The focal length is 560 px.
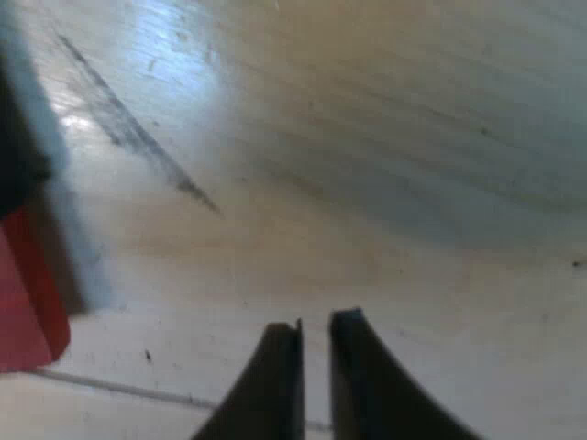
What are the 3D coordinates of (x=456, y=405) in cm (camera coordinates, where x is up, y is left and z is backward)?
(-6.6, -5.8, -21.1)

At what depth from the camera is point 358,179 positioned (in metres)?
0.177

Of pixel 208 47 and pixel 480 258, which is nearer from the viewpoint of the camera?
pixel 208 47

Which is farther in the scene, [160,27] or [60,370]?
[60,370]

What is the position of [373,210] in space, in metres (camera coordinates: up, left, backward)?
(0.006, -0.023, -0.181)

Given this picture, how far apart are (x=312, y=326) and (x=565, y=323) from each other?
90 mm

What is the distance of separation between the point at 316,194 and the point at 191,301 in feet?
0.185

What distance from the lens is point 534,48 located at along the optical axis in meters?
0.166

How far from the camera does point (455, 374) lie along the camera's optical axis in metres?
0.206

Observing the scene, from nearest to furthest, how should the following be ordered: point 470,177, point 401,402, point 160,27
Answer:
point 401,402, point 160,27, point 470,177

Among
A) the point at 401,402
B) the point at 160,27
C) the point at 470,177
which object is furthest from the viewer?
the point at 470,177

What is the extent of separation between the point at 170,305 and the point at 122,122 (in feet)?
0.206

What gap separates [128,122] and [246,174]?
0.038 metres

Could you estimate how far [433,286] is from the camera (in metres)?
0.193

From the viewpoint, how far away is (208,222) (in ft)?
0.591

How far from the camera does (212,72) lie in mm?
163

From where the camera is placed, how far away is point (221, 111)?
0.168m

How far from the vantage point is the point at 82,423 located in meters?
0.207

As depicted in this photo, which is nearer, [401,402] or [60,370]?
[401,402]

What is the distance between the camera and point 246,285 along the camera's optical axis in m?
0.189

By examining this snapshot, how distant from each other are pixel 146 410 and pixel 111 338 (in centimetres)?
3.2

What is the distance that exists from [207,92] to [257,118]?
0.053 ft

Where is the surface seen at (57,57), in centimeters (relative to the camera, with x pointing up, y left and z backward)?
(4.9, 6.9, -16.0)
